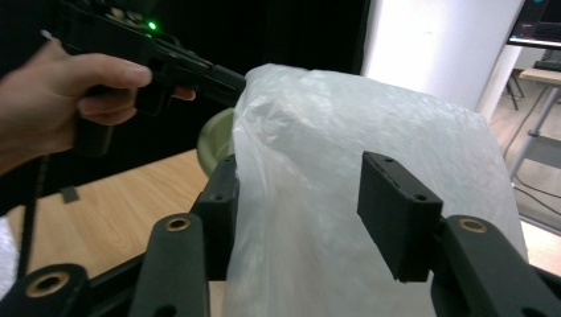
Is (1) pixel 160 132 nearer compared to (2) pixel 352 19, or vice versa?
(1) pixel 160 132

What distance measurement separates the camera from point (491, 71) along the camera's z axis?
57.39 inches

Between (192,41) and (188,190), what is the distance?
0.947 metres

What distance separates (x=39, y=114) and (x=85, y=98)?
3.4cm

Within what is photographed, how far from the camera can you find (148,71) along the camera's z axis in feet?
0.620

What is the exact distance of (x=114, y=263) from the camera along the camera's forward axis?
354 millimetres

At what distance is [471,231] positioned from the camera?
0.065 m

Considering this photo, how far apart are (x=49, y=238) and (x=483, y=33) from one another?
183.9cm

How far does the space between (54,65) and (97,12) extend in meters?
0.044

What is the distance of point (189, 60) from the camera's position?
0.204 m

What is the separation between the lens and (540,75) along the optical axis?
1.190 m

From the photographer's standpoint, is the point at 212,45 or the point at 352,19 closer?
the point at 212,45

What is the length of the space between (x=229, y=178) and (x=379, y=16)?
192.2 centimetres

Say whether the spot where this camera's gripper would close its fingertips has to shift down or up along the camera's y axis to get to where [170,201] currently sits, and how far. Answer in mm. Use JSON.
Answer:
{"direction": "down", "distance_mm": 61}

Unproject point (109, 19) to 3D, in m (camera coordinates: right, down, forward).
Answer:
(-0.108, -0.089, 0.181)

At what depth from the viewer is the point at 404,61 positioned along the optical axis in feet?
5.556

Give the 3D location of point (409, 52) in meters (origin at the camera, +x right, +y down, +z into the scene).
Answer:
(0.757, -0.623, 1.660)

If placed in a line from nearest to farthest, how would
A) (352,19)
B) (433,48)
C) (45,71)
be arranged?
(45,71), (352,19), (433,48)

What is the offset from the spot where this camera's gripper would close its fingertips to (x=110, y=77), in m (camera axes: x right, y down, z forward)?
(-0.117, -0.061, 0.070)

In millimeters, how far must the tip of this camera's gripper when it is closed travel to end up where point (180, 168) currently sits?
492

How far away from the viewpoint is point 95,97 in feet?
0.674

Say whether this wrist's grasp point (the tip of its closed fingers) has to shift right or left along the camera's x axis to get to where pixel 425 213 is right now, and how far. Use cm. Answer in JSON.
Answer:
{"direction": "right", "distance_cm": 2.7}

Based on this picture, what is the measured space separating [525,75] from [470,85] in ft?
1.124

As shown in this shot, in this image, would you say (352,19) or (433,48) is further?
(433,48)

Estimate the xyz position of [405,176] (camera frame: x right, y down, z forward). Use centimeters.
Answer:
(3.7, 0.5, 8.3)

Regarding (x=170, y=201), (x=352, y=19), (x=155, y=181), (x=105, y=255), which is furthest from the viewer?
(x=352, y=19)

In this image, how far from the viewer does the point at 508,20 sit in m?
1.352
